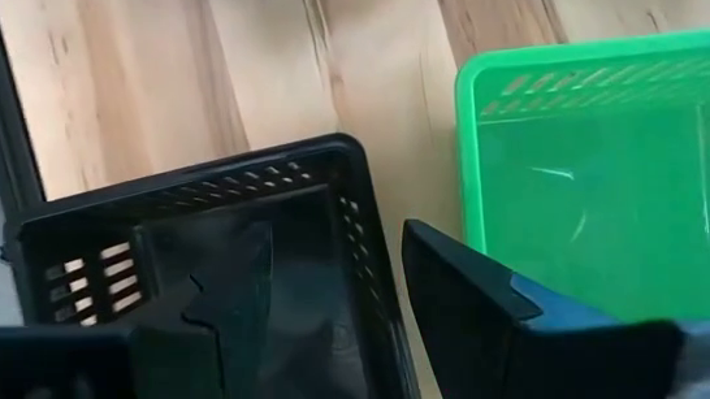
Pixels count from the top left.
The black basket at [107, 247] is positioned to the gripper's left.
The green basket at [584, 115] sits 0.115 metres from the gripper's fingertips.
From the wrist cam's viewpoint, getting the tool on the black basket at [107, 247] means going down.
Along the gripper's pointing direction, the black basket at [107, 247] lies ahead of the fingertips by 0.048 metres.
